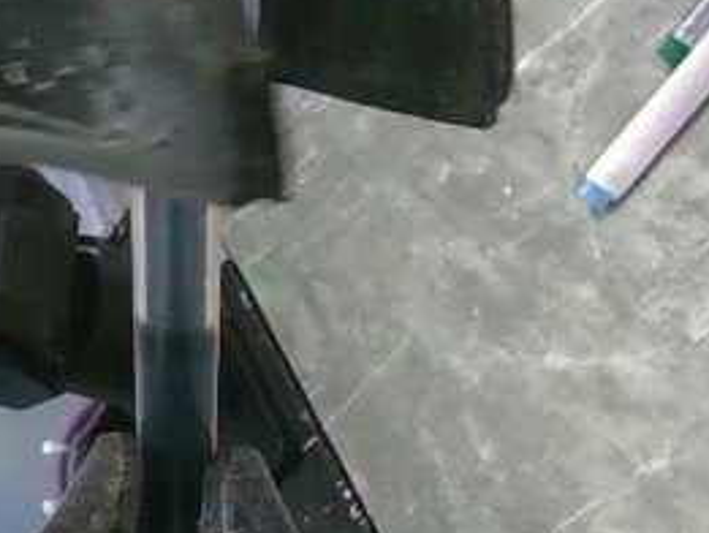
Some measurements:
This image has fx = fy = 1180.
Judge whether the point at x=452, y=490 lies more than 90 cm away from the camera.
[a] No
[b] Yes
[a] No
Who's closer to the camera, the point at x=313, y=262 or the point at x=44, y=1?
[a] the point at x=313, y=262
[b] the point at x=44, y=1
[b] the point at x=44, y=1
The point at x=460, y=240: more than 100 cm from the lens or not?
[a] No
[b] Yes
[a] No
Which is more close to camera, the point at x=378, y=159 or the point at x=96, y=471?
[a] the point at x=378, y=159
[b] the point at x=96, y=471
[b] the point at x=96, y=471
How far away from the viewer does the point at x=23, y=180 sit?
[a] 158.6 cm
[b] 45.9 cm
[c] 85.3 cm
[b] 45.9 cm
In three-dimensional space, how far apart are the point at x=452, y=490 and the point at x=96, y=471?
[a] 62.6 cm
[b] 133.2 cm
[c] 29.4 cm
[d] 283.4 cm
[c] 29.4 cm
